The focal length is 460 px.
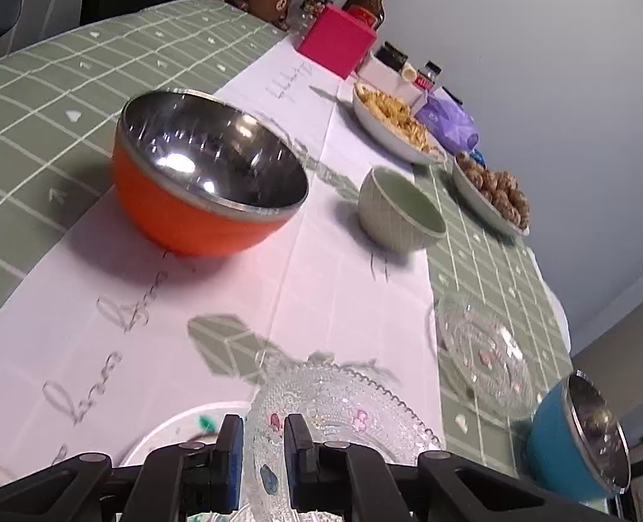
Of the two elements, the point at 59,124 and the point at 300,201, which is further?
the point at 59,124

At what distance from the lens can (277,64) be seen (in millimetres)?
702

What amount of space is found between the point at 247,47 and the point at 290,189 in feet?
1.631

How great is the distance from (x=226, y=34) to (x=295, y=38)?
0.274 m

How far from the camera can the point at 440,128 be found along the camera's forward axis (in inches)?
36.50

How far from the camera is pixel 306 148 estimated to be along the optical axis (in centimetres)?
50.9

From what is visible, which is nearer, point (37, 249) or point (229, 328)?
point (37, 249)

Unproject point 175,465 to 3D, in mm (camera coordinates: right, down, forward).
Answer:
(-30, 42, 84)

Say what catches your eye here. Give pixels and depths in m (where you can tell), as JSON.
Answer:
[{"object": "blue steel-lined bowl", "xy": [574, 448], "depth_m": 0.306}, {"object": "orange steel-lined bowl", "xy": [206, 178]}, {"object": "pale green bowl", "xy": [399, 209]}, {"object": "pink box", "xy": [338, 40], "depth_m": 0.819}]

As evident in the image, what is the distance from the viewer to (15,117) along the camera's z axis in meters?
0.278

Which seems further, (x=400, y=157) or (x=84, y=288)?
(x=400, y=157)

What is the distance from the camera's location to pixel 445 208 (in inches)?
26.27

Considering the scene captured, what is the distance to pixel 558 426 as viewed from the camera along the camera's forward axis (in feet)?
1.073

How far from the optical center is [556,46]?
974mm

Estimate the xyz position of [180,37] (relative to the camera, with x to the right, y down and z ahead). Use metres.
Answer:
(-0.185, -0.319, 0.565)

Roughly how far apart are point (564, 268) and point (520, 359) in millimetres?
1052

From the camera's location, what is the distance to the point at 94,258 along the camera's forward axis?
24.0 cm

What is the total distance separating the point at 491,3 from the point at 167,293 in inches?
42.36
